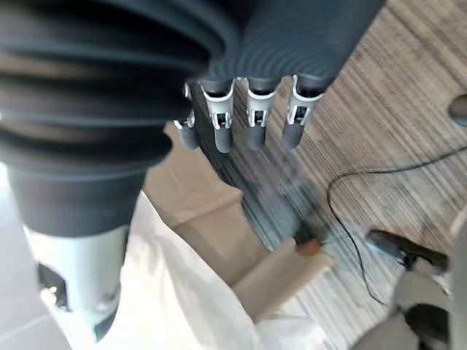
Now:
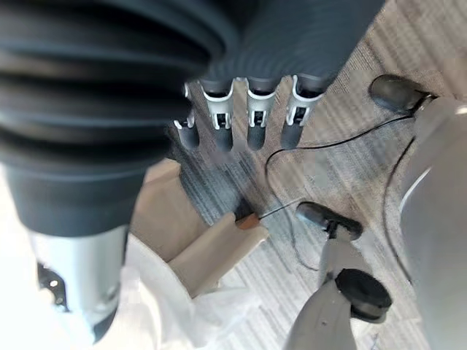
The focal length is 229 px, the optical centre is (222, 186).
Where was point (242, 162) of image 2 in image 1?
[301, 187]
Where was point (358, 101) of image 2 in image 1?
[436, 123]
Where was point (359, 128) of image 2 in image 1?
[439, 151]
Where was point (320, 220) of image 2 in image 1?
[395, 251]
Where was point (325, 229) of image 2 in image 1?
[401, 261]
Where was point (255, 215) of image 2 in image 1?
[316, 241]
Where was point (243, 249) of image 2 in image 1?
[305, 278]
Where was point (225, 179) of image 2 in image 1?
[283, 203]
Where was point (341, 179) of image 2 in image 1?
[421, 206]
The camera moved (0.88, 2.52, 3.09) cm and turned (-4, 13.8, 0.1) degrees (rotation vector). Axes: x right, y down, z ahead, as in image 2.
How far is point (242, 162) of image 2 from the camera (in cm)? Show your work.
Match in image 1: (301, 187)
Lens distortion: small
Without the rotation = (301, 187) rotated by (4, -13.8, -0.1) degrees = (243, 171)
Parallax in y = 171 - 162 = 9 px, too small to triangulate
Estimated depth ≈ 74.7 cm
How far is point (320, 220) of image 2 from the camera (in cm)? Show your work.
Match in image 1: (395, 251)
Lens distortion: small
Without the rotation = (395, 251) rotated by (4, -13.8, -0.1) degrees = (319, 227)
Parallax in y = 227 - 220 = 7 px, too small to triangulate
Estimated depth ≈ 64.8 cm
